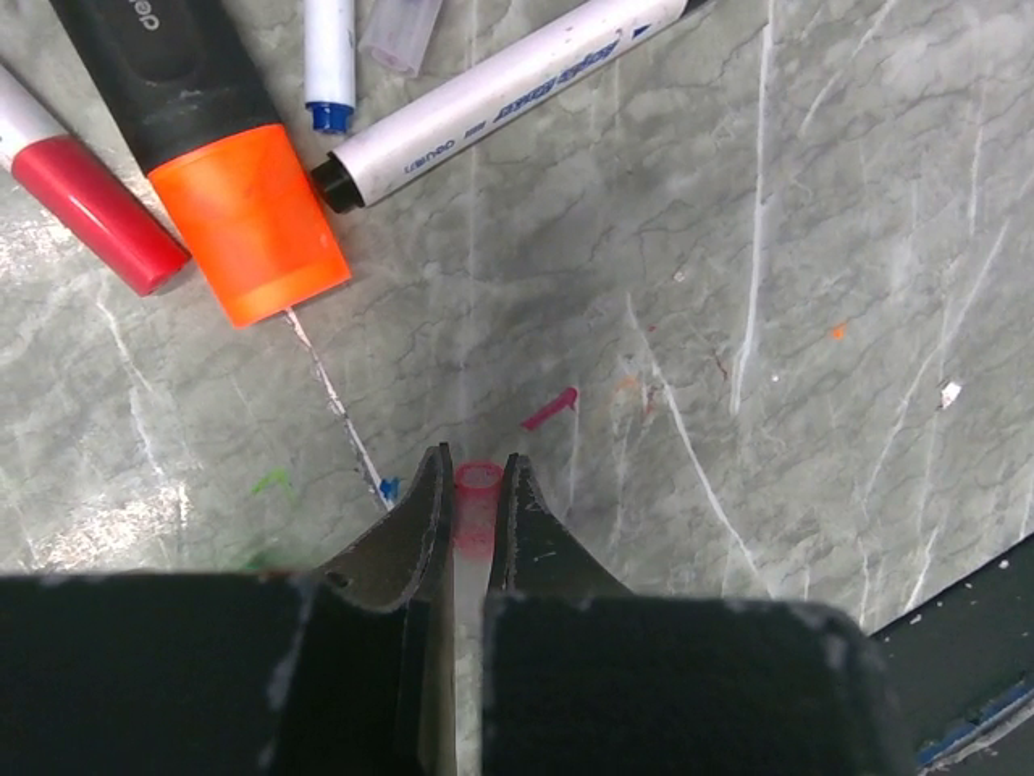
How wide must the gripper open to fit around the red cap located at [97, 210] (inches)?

0.5

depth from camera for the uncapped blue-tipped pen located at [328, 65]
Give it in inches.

4.9

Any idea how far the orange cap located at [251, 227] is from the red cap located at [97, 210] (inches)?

1.1

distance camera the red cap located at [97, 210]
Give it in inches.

4.6

